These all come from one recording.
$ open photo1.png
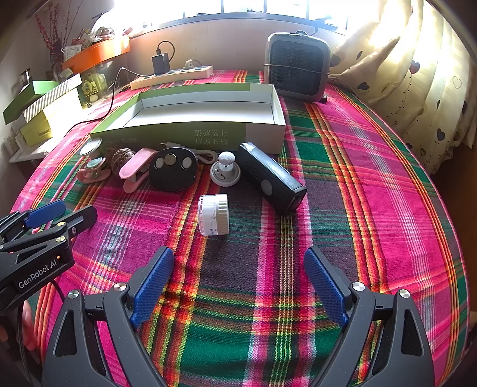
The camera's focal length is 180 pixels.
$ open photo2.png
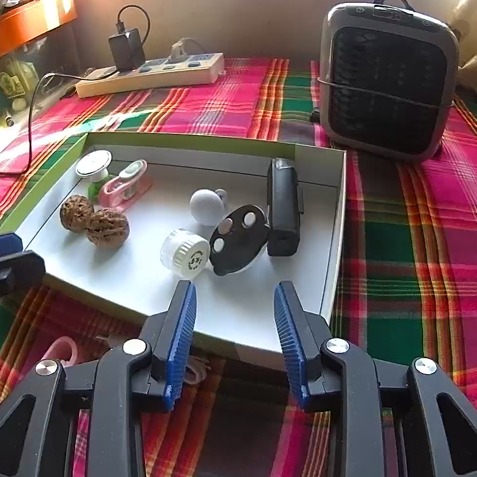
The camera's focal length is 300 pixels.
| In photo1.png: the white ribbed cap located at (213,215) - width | 20 mm |
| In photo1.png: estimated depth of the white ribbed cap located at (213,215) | 112 mm |
